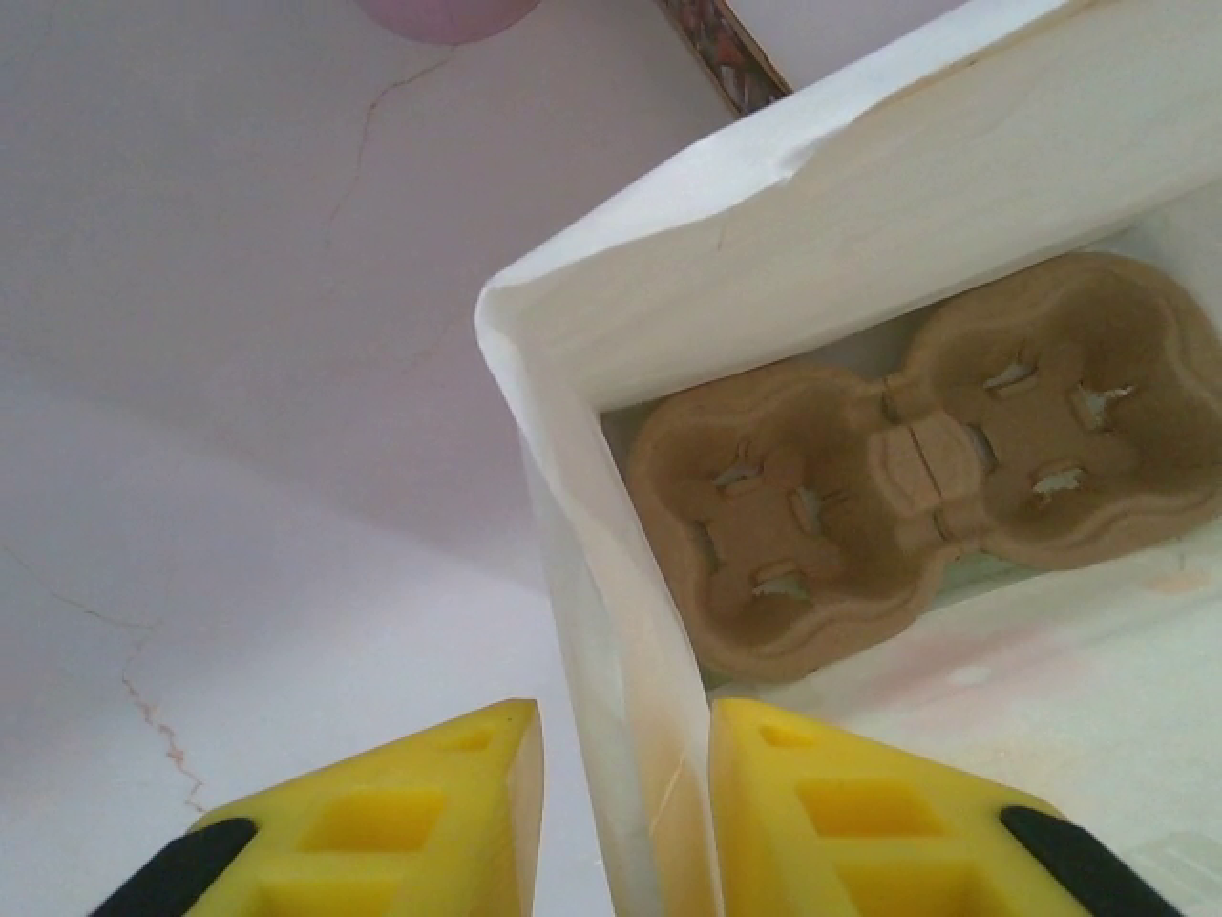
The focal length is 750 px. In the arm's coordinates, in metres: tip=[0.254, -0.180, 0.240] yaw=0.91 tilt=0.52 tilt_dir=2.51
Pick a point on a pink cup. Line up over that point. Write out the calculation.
Pink cup: at (434, 29)
Where the gripper would land: (634, 578)
Error right in the image ≈ -0.080 m
Error up in the image ≈ 0.234 m
Image right, in the arm's axes = (cos(yaw), sin(yaw)) = (cos(0.91), sin(0.91)) = (0.614, 0.790)
Image up, in the arm's axes = (-sin(yaw), cos(yaw)) = (-0.790, 0.614)
Move = error right × image right + error up × image up = -0.080 × (0.614, 0.790) + 0.234 × (-0.790, 0.614) = (-0.234, 0.080) m
Goal = tip + move = (0.254, -0.180) + (-0.234, 0.080) = (0.020, -0.100) m
Length of the move = √((-0.234)² + 0.080²) = 0.247 m
Already lined up (within 0.02 m)? 0.247 ≥ 0.02, so no
